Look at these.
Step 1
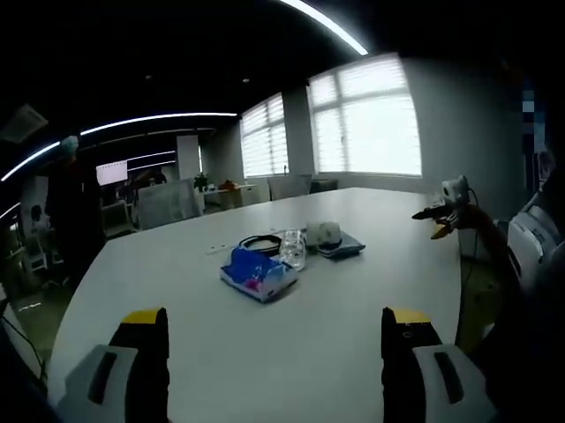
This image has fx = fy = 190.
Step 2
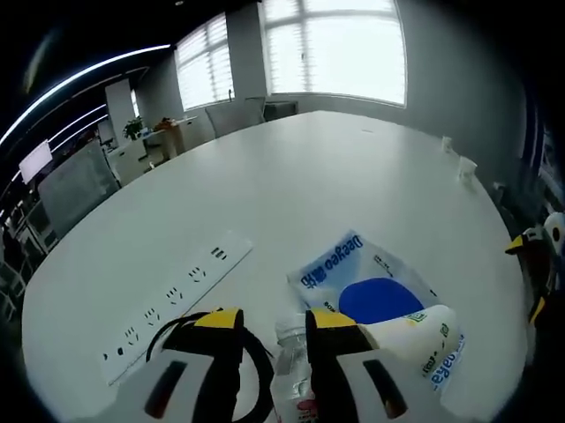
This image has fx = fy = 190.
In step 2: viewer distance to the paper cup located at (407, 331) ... 3 inches
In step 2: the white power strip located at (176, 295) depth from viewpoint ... 8 inches
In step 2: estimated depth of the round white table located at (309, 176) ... 15 inches
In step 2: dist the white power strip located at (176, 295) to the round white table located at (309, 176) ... 13 inches
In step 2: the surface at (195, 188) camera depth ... 16 inches
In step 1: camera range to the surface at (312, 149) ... 111 inches
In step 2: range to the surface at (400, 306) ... 6 inches
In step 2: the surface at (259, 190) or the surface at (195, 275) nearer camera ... the surface at (195, 275)
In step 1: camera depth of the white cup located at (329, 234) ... 17 inches
